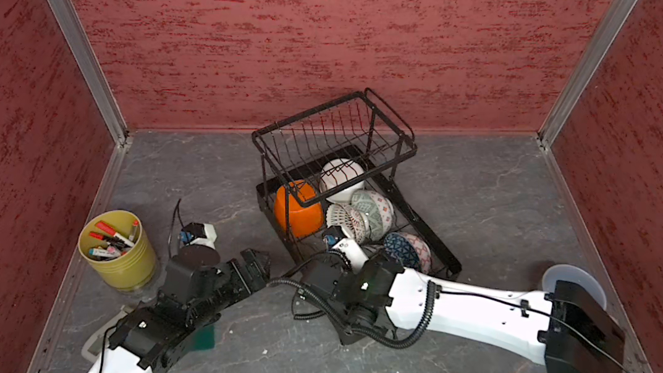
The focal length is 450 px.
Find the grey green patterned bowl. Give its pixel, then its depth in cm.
(378, 212), 93.5 cm
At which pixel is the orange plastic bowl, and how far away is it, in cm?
(298, 210), 95.1 cm
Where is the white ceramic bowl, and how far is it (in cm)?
(342, 177), 81.3 cm
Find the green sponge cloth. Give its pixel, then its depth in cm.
(205, 337), 87.9 cm
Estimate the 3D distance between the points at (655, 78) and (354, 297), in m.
0.79
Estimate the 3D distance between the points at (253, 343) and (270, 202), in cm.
30.0
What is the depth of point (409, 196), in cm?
111.2
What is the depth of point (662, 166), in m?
0.87
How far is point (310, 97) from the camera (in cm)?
117.2
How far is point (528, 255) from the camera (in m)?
1.00
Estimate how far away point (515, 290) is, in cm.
49.7
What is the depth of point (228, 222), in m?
1.05
